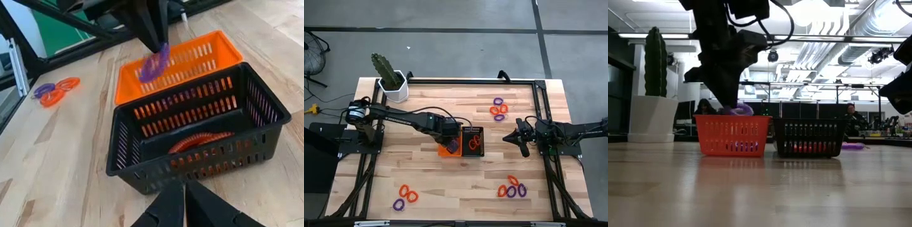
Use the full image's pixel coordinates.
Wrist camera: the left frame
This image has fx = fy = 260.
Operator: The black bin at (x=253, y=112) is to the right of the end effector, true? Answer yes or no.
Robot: Yes.
